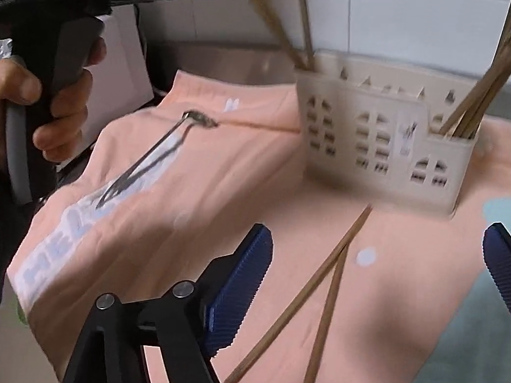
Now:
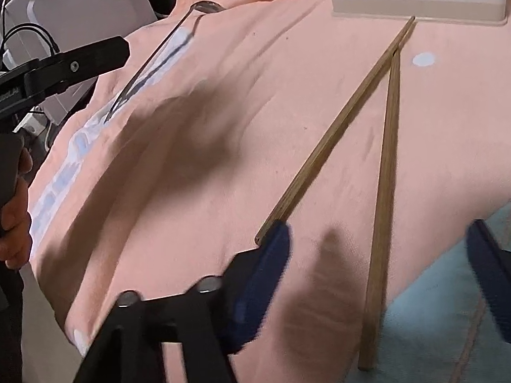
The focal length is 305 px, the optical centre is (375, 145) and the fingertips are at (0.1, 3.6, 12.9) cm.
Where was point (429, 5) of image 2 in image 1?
[385, 194]
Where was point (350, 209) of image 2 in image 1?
[287, 379]
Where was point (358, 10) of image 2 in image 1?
[325, 182]
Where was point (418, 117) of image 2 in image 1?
[347, 318]
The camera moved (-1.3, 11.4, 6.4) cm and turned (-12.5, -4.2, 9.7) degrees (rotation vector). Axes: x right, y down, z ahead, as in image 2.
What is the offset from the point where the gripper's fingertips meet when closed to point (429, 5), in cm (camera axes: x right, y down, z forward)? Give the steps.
Same point in image 1: (385, 194)
Lens distortion: too large to triangulate
Estimated depth ≈ 27.3 cm
Right of the camera ≈ 5.2 cm
Down from the camera ≈ -13.7 cm
From the fingertips = (right, down, depth) − fingertips = (5.2, -13.7, 27.3) − (0.1, 3.6, 12.9) = (5.1, -17.3, 14.4) cm
If I closed now, would that point be between the fingertips? no
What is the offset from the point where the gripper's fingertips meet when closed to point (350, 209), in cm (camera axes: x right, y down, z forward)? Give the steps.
Same point in image 1: (287, 379)
Lens distortion: too large to triangulate
Estimated depth ≈ 15.6 cm
Right of the camera = (x − centre x) × depth ÷ focal length = (350 − 375) × 15.6 ÷ 305 = -1.3 cm
Down from the camera = (y − centre y) × depth ÷ focal length = (209 − 145) × 15.6 ÷ 305 = 3.3 cm
From the fingertips = (right, down, depth) − fingertips = (-1.3, 3.3, 15.6) − (0.1, 3.6, 12.9) = (-1.4, -0.3, 2.7) cm
If I closed now, would that point be between the fingertips? no
